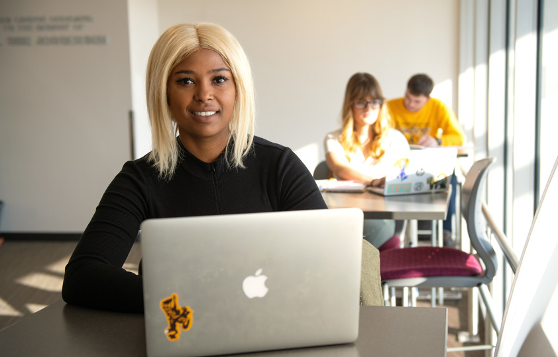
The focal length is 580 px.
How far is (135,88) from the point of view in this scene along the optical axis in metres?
5.53

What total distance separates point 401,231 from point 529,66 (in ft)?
3.59

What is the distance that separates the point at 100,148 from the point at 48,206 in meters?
0.78

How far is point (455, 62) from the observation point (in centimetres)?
655

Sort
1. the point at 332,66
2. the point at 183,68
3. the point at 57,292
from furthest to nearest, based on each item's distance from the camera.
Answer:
the point at 332,66, the point at 57,292, the point at 183,68

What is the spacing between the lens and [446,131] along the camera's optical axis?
4.85 meters

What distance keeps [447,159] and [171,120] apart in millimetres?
1656

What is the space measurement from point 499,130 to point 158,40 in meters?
3.66

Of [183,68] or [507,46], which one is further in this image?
[507,46]

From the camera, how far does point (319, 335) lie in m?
0.88

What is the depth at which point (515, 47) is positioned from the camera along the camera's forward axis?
10.8ft

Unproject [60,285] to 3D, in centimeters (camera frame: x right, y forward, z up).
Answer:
(-154, 408, -75)

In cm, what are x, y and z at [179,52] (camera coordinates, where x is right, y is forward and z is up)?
(-25, 145, 32)

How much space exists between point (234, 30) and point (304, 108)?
48.9 inches

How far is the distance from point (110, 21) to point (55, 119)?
1.07 metres

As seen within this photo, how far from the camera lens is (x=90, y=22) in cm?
541

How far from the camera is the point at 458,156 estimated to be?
14.0 ft

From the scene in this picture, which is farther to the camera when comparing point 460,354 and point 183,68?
point 460,354

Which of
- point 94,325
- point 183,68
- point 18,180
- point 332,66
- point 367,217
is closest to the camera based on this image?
point 94,325

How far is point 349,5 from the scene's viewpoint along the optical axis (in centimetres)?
668

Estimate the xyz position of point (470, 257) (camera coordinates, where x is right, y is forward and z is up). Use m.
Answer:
(0.81, 2.45, -0.34)

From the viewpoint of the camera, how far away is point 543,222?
921 millimetres

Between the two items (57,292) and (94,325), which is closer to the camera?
(94,325)
